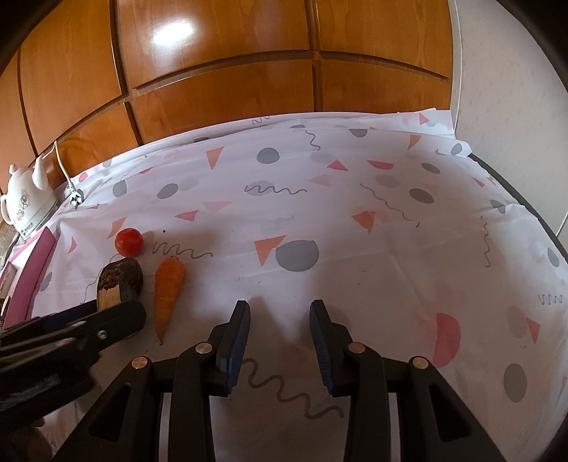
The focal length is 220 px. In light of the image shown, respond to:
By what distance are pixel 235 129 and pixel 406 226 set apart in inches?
13.67

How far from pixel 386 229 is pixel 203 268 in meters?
0.148

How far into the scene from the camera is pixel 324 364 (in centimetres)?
8.0

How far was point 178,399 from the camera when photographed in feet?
0.158

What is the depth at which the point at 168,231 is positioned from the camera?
190mm

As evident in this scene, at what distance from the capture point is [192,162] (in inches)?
10.56

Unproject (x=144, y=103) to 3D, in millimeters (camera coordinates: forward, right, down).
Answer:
(309, -275, -295)

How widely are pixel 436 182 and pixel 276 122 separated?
0.977 feet

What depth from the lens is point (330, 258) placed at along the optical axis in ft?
0.492

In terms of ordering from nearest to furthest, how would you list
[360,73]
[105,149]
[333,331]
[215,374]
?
[215,374] → [333,331] → [360,73] → [105,149]

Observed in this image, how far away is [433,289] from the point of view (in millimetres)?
120

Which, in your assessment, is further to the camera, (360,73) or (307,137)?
(360,73)

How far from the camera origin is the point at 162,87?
0.978ft

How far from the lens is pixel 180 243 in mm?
176

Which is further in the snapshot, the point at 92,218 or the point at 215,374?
the point at 92,218

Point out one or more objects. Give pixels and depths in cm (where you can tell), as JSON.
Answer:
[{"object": "tomato", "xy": [129, 242], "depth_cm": 16.3}, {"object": "beet", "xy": [122, 275], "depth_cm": 12.8}, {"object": "carrot", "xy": [167, 289], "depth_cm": 13.2}, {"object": "white kettle", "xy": [26, 200]}]

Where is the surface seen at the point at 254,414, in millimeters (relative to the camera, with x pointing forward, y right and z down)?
(84, -12, 81)

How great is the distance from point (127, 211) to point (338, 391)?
28.9 centimetres
